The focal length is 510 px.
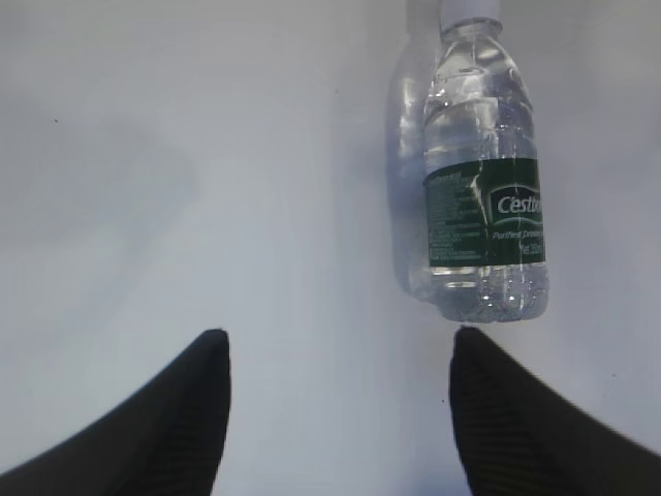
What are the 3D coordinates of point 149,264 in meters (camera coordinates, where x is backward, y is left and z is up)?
(-0.300, 0.107, -0.019)

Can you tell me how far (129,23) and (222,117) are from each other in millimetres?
77

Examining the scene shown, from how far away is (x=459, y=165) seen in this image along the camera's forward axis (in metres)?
0.26

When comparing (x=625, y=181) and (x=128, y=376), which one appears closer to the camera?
(x=128, y=376)

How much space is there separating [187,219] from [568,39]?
260mm

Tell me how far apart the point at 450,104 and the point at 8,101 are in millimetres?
252

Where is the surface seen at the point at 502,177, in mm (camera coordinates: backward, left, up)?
(-257, -87, 27)

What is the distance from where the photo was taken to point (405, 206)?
31.1cm

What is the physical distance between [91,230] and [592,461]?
11.41 inches

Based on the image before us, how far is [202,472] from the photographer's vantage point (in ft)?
0.33

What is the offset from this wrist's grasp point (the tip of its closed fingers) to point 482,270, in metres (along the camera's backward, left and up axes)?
(-0.137, -0.075, 0.012)

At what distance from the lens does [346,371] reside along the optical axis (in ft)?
1.00

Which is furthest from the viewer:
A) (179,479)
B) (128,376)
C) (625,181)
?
(625,181)

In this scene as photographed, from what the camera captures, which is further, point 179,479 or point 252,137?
point 252,137

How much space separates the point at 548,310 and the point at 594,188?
0.266ft

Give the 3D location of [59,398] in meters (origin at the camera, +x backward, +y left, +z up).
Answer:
(-0.295, 0.156, -0.096)

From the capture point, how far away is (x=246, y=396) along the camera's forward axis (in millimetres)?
301

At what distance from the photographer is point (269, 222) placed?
12.00 inches

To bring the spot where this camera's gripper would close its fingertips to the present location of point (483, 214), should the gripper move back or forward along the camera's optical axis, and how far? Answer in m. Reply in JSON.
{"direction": "forward", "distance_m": 0.136}

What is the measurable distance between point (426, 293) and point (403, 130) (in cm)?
10.1

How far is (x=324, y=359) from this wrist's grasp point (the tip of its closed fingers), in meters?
0.19

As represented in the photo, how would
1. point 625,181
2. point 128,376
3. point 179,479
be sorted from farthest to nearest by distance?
point 625,181
point 128,376
point 179,479

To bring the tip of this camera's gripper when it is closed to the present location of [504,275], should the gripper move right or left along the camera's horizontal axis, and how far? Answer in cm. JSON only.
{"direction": "right", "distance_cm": 8.5}

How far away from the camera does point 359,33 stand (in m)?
0.31

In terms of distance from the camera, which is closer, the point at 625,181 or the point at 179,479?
the point at 179,479

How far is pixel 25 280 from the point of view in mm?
295

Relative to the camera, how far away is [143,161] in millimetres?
301
